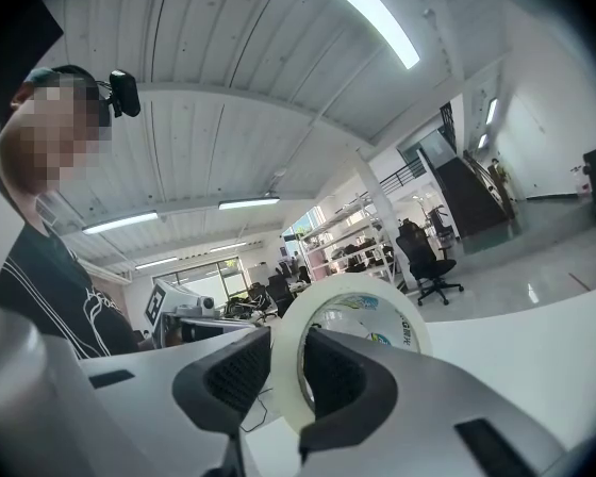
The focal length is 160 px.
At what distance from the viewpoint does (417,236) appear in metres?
2.136

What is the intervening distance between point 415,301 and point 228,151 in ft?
11.494

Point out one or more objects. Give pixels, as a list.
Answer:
- roll (366, 303)

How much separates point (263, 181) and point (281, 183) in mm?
427

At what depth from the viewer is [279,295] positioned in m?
2.776

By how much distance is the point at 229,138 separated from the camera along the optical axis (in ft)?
5.809

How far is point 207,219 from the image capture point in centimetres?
336.3

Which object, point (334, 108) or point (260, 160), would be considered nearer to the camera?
point (334, 108)

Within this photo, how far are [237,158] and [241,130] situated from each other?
0.489 metres

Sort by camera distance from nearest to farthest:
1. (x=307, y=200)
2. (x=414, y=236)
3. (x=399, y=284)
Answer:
1. (x=414, y=236)
2. (x=399, y=284)
3. (x=307, y=200)

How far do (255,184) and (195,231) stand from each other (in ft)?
6.787

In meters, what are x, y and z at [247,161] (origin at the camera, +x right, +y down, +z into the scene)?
(-0.768, -1.204, 2.306)

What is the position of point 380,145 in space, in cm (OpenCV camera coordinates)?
(156.4, -177.1, 267.3)

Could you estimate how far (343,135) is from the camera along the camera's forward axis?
88.69 inches

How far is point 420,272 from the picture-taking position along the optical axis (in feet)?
6.477

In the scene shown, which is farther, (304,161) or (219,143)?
(304,161)

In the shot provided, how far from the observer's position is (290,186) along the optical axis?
3490 millimetres

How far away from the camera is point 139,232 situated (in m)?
2.522
